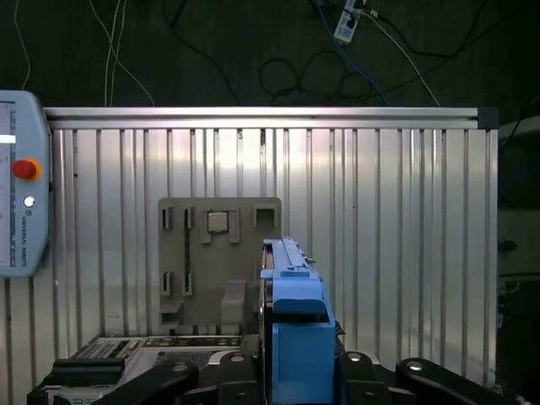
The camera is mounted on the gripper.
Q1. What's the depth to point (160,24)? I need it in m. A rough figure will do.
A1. ~1.4 meters

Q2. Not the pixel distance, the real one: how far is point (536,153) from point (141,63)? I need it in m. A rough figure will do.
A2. ~1.8 meters

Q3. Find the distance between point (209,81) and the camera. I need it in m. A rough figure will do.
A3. ~1.4 meters

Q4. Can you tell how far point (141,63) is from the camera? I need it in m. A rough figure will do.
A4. ~1.4 meters

